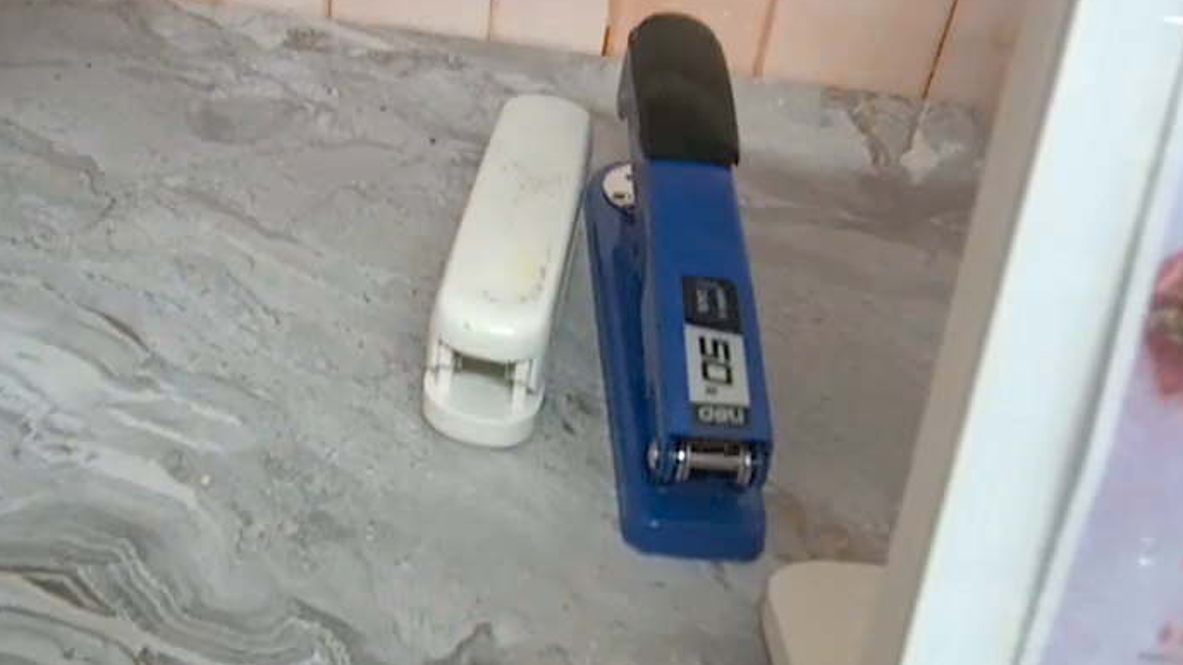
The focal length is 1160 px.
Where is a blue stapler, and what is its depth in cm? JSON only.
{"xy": [683, 373], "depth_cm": 25.3}
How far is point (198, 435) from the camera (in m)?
0.276
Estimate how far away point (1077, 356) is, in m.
0.124
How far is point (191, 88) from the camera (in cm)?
40.4
